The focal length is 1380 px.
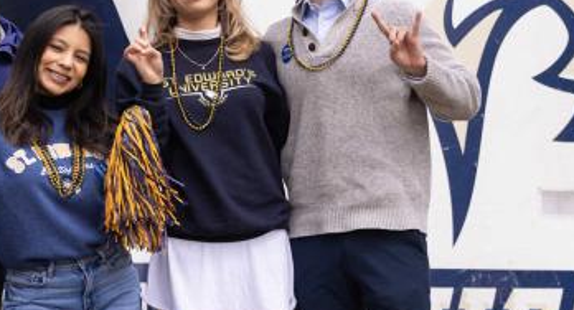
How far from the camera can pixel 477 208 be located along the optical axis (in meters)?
4.07

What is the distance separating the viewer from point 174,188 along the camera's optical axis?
3073 mm

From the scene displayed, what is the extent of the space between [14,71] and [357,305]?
941 millimetres

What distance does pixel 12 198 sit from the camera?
294 centimetres

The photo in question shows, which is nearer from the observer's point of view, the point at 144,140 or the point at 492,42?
the point at 144,140

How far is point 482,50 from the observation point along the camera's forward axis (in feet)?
13.6

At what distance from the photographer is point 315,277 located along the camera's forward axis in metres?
3.13

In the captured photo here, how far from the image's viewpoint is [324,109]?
3138 mm

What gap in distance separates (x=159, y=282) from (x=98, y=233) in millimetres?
228

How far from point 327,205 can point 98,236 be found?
0.52m

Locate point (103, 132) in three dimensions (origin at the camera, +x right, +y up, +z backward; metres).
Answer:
(-0.41, 0.05, -3.08)

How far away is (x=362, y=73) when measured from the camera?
3.14 m

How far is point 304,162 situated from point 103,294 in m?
0.55

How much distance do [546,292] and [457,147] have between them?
50 cm

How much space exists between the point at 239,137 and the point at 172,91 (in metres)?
0.19

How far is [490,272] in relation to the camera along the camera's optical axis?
4049 mm

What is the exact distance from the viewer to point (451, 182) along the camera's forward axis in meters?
4.05

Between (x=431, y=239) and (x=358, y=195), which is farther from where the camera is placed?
(x=431, y=239)

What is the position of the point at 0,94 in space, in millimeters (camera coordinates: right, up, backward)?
(-628, 132, -3025)

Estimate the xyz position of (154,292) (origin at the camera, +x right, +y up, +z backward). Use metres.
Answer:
(-0.30, -0.31, -3.14)
